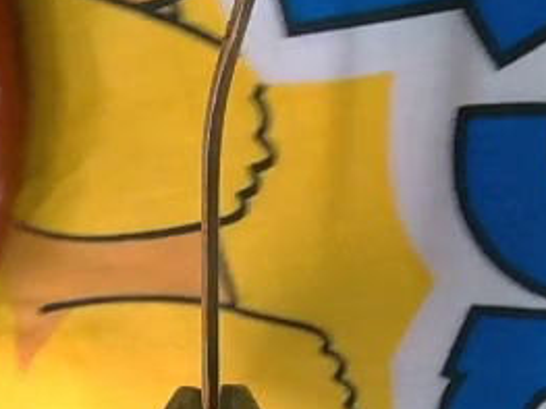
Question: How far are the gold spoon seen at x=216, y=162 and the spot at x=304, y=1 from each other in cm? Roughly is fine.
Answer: 3

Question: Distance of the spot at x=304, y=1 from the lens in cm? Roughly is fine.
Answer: 13

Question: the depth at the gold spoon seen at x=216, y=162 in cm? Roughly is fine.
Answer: 14

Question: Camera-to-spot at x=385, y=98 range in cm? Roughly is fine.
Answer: 13

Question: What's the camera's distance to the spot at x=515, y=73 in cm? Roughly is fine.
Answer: 12

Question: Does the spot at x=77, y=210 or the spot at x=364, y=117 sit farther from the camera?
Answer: spot at x=77, y=210

